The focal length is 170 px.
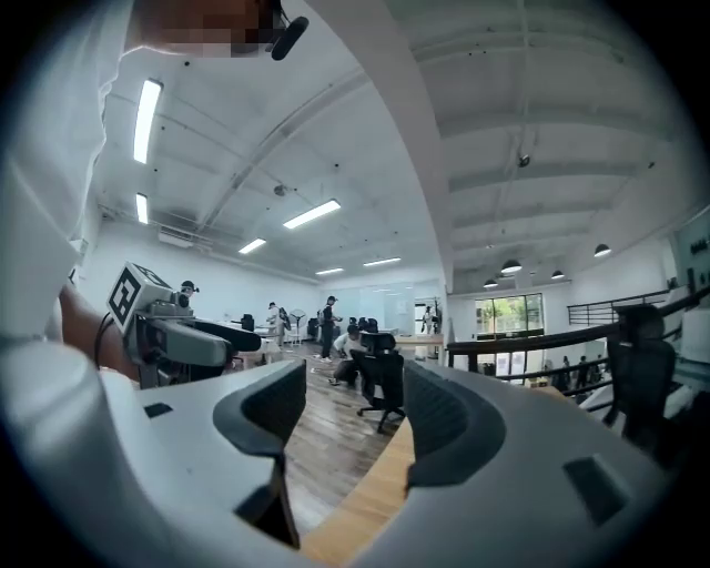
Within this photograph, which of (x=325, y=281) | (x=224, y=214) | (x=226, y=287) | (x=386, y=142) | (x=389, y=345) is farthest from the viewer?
(x=325, y=281)

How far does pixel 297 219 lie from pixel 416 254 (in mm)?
4178

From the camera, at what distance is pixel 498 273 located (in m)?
5.10

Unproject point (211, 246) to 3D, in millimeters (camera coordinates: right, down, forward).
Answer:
(-4095, -989, 3908)

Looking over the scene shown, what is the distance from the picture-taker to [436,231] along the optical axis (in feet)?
5.82

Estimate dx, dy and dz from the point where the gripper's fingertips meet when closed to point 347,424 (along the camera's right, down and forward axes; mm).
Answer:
(-64, 1527, 1414)

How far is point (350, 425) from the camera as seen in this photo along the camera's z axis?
1506 mm

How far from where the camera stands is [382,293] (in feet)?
18.38

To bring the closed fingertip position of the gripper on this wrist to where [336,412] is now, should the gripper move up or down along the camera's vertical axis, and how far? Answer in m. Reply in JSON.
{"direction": "down", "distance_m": 1.574}

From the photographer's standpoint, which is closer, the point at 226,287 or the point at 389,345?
the point at 389,345

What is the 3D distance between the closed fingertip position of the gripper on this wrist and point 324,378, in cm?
336.3

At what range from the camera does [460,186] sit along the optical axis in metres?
2.70

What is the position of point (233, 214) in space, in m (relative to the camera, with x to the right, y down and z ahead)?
(-3.007, -1.663, 3.495)

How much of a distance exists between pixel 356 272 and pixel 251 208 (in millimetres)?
3931

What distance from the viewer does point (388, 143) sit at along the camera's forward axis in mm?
2084

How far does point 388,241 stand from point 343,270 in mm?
1956

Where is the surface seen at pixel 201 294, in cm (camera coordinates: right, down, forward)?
(-427.6, 37.1, 373.1)

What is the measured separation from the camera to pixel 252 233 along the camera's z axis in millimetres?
4494

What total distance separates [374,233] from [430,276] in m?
2.31

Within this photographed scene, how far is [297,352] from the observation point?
186.24 inches

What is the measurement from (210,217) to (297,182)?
246.3 cm

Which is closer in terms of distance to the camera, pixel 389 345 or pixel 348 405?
pixel 389 345

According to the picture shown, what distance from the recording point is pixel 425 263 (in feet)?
17.57

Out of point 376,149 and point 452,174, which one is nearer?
point 376,149

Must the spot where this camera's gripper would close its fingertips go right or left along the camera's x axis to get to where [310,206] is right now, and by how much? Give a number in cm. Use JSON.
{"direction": "left", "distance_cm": 99.9}

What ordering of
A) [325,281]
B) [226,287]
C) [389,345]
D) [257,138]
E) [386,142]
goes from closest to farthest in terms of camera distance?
[389,345] → [257,138] → [386,142] → [226,287] → [325,281]

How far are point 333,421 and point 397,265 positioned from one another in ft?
16.03
